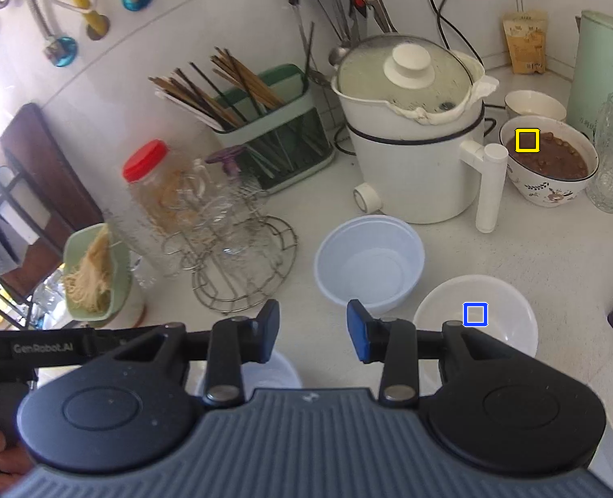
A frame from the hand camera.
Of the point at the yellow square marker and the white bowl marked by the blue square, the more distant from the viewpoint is the point at the yellow square marker.
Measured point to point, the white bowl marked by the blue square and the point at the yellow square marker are 26.3 cm apart.
